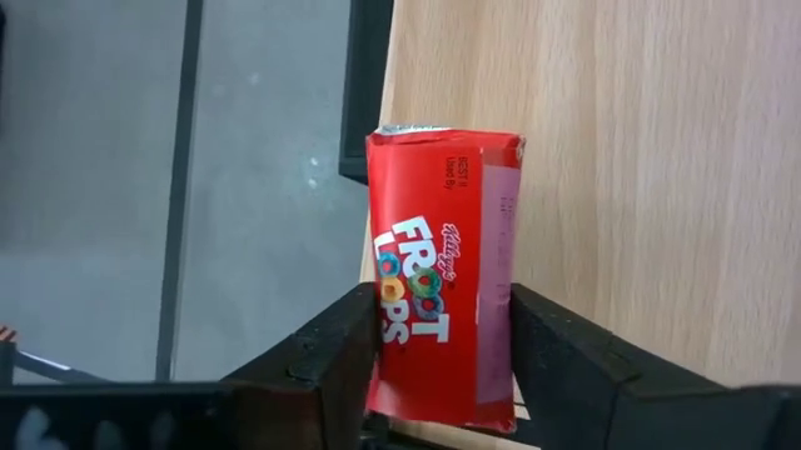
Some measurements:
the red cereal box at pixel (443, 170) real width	3.1 centimeters
